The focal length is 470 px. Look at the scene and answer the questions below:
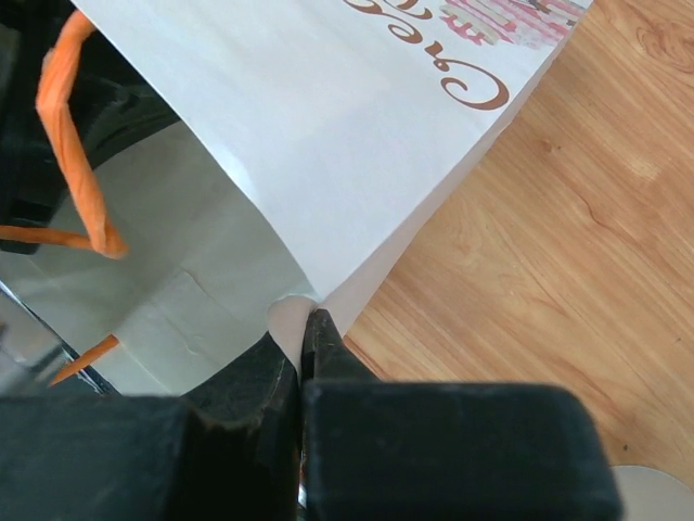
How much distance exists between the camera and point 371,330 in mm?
336

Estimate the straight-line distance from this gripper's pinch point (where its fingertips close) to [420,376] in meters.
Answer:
0.208

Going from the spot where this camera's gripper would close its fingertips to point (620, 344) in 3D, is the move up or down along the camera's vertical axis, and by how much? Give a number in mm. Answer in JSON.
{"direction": "down", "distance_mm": 41}

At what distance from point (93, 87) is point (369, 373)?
112 millimetres

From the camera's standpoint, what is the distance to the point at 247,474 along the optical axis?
0.054m

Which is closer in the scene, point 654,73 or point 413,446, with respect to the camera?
point 413,446

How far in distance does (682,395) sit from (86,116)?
38.4cm

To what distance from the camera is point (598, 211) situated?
0.326 metres

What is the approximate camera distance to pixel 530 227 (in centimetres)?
32.9

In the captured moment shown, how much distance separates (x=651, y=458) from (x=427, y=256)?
0.673 feet

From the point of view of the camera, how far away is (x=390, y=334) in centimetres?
33.6

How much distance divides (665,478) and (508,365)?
0.128 metres

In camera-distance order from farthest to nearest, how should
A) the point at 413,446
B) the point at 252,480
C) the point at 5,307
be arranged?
the point at 5,307, the point at 252,480, the point at 413,446

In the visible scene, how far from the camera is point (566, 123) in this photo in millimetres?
326

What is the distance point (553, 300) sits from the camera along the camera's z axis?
0.329 metres

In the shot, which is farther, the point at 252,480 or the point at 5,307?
the point at 5,307

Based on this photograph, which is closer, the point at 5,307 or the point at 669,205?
the point at 5,307

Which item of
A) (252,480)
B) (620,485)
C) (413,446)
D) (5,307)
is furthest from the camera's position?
(620,485)

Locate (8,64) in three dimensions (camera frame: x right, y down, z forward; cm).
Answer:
(-7.3, -4.2, 9.5)

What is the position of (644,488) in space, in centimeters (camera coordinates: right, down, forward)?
(20.0, 15.4, 32.0)

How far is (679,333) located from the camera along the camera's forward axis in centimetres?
32.4

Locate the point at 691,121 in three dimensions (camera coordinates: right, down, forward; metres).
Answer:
(0.232, -0.094, 0.321)

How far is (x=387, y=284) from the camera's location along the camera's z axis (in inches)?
13.19

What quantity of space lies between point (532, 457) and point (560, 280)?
0.325 m

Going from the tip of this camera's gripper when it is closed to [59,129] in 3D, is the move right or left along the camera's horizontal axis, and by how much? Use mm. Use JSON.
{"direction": "left", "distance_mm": 55}

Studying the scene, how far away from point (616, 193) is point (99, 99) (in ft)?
1.055

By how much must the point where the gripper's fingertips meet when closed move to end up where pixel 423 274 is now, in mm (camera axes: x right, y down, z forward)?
(67, -8, 185)
